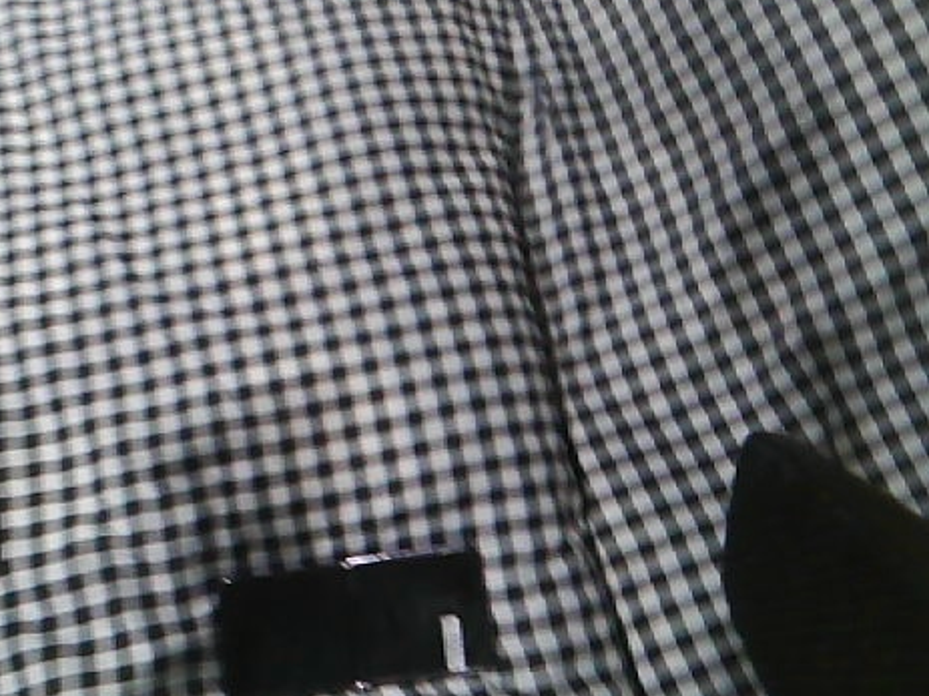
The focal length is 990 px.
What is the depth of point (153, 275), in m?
0.669
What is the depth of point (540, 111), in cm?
76.0
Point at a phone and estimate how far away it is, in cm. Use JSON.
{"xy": [358, 622], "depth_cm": 57.9}
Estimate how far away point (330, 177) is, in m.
0.677
